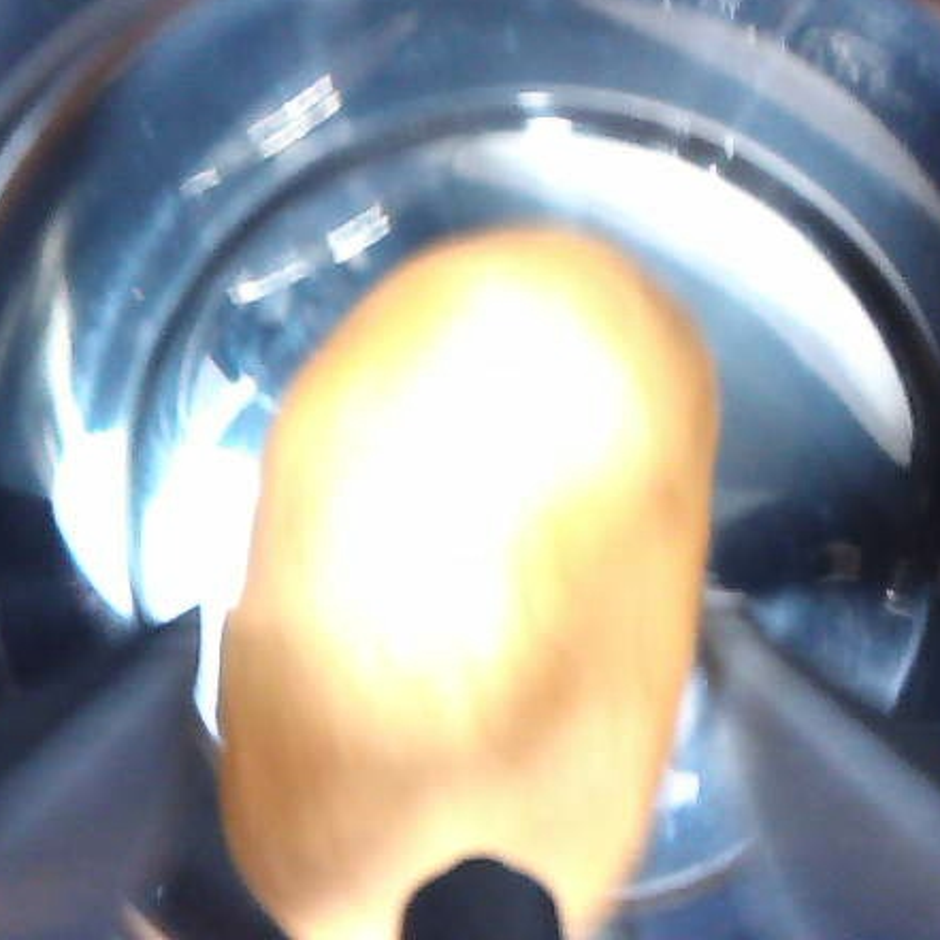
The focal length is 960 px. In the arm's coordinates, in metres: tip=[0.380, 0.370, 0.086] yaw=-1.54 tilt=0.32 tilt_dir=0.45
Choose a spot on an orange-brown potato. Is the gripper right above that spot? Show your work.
Orange-brown potato: pixel (459, 640)
Where the gripper would land: (468, 610)
Error right in the picture ≈ 0.003 m
Error up in the picture ≈ 0.006 m (measured in the arm's xy plane; from this camera angle, the point appears below the landing spot)
Picture right, in the arm's axes = (cos(yaw), sin(yaw)) = (cos(-1.54), sin(-1.54)) = (0.031, -1.000)
Picture up, in the arm's axes = (-sin(yaw), cos(yaw)) = (1.000, 0.031)
Move = error right × picture right + error up × picture up = 0.003 × (0.031, -1.000) + 0.006 × (1.000, 0.031) = (0.006, -0.003) m
Goal = tip + move = (0.380, 0.370) + (0.006, -0.003) = (0.386, 0.367) m
Distance to move = √(0.006² + (-0.003)²) = 0.007 m
Lined up (within 0.02 m)? 0.007 < 0.02, so yes
